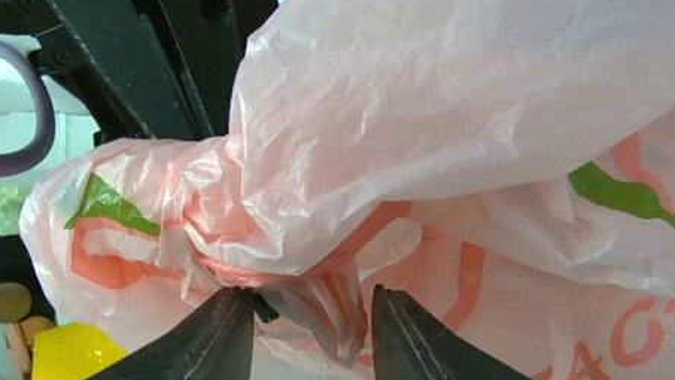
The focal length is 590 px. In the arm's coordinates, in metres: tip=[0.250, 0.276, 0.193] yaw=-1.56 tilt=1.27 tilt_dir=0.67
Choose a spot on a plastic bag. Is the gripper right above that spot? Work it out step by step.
Plastic bag: at (516, 116)
Spot straight below the gripper: (301, 289)
Offset right in the picture ≈ 0.064 m
Offset up in the picture ≈ 0.036 m
Picture right, in the arm's axes = (cos(yaw), sin(yaw)) = (cos(-1.56), sin(-1.56)) = (0.011, -1.000)
Picture up, in the arm's axes = (-sin(yaw), cos(yaw)) = (1.000, 0.011)
Move = offset right × picture right + offset up × picture up = 0.064 × (0.011, -1.000) + 0.036 × (1.000, 0.011) = (0.037, -0.064) m
Goal = tip + move = (0.250, 0.276) + (0.037, -0.064) = (0.287, 0.212) m
Distance to move = √(0.037² + (-0.064)²) = 0.074 m
Lined up (within 0.02 m)? 0.074 ≥ 0.02, so no
